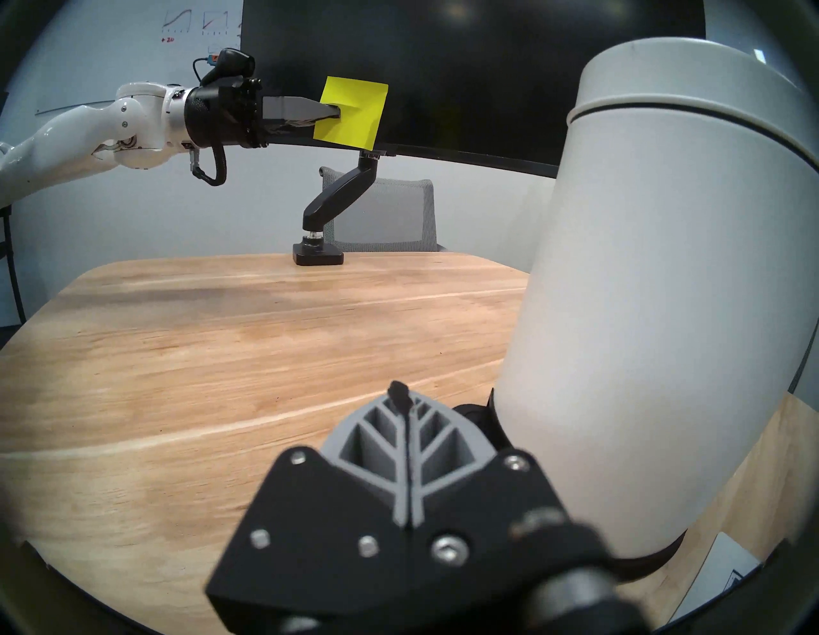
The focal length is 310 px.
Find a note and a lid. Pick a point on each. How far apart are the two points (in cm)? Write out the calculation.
Note: at (359, 100), depth ~ 33.0 cm
Lid: at (675, 71), depth ~ 8.5 cm
Offset in the image plane ~ 21.2 cm
Depth offset = 33.0 - 8.5 = 24.5 cm
Straight-line distance = sqrt(offset in the image plane**2 + depth offset**2) = sqrt(21.2**2 + 24.5**2) = 32.4 cm
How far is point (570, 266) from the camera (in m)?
0.143
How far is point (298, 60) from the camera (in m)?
0.486
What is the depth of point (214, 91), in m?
0.287
